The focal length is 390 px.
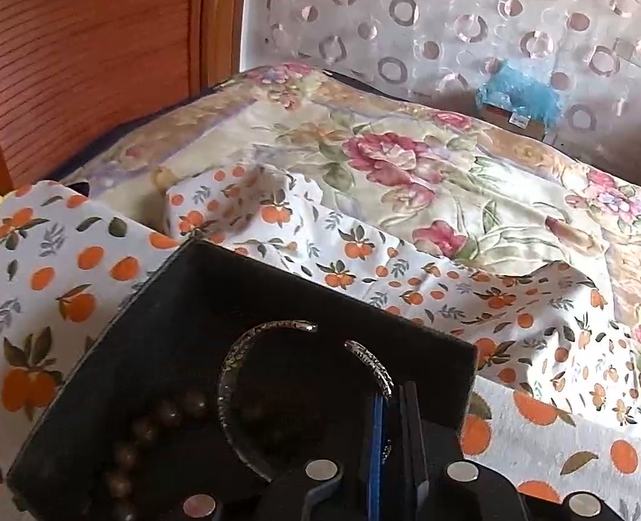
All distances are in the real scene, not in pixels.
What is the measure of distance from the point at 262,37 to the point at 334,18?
0.444m

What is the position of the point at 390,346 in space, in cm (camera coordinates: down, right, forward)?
(3.1, 2.5, 13.9)

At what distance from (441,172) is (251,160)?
1.465 ft

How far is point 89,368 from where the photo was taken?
0.394 ft

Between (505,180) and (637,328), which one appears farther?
(505,180)

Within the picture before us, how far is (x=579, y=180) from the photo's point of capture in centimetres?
94.3

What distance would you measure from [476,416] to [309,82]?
120.9cm

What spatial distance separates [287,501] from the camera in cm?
6.4

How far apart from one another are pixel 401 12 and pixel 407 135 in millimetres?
993

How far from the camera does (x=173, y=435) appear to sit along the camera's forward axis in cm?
14.9

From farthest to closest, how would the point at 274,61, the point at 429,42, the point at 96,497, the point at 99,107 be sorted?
the point at 274,61 → the point at 429,42 → the point at 99,107 → the point at 96,497

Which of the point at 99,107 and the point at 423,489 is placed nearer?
the point at 423,489

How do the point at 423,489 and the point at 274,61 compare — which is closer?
the point at 423,489

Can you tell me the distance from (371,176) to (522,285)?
0.424m

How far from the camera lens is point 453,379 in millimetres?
124

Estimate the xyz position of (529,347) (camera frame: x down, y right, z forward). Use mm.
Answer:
(103, 250, 414)

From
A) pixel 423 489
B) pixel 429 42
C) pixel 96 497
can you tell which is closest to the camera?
pixel 423 489

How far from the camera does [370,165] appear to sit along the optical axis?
883mm

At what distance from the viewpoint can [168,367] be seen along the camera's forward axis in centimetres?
16.3

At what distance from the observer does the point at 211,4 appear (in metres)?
1.011

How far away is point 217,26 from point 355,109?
1207mm

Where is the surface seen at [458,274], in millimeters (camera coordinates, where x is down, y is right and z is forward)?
(22, 223, 609)

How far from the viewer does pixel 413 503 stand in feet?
0.216
